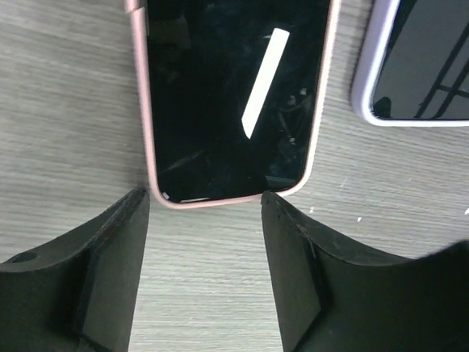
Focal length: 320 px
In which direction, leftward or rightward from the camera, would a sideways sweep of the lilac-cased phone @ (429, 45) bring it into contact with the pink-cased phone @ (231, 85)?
leftward
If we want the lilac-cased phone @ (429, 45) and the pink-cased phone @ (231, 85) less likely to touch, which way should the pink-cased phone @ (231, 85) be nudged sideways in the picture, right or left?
left
